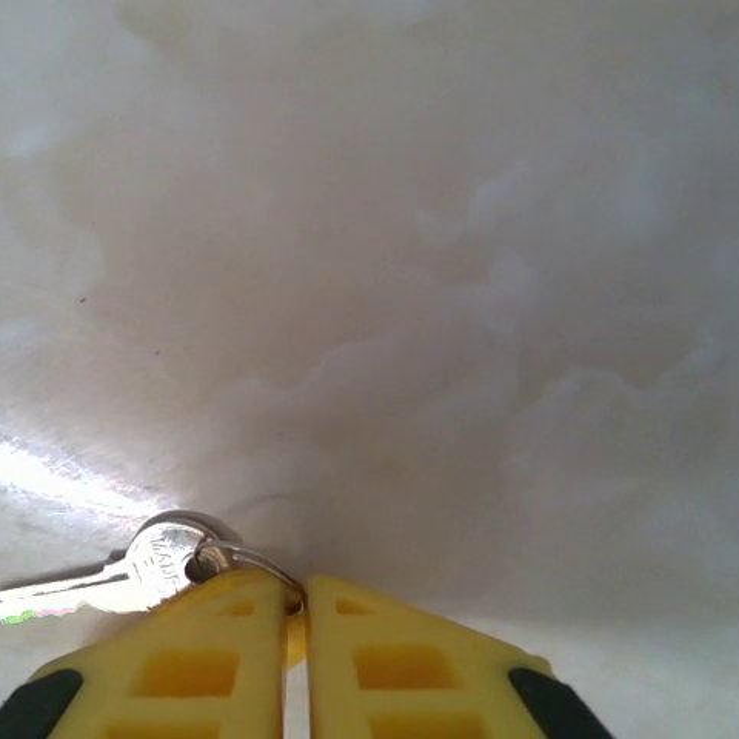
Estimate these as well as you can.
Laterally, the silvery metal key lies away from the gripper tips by 2 cm left.
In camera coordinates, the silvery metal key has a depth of 10 cm.
